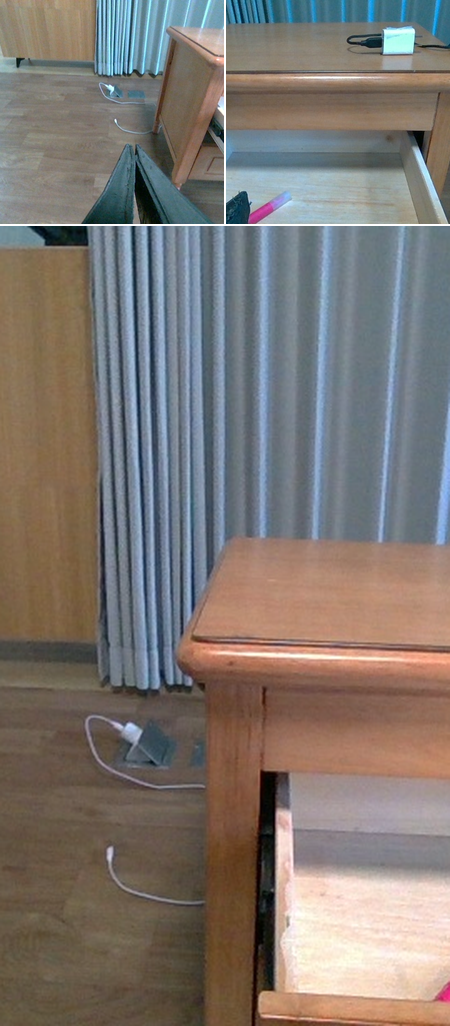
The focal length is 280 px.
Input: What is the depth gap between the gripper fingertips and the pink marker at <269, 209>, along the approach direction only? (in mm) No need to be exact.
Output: 224
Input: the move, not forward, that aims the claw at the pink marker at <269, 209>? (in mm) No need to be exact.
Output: 106 left, 227 down
